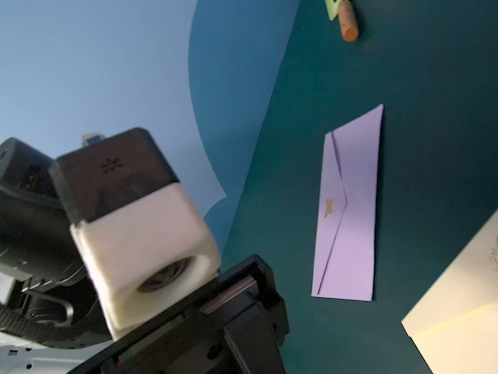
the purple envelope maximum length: 220 millimeters
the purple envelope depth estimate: 409 millimeters
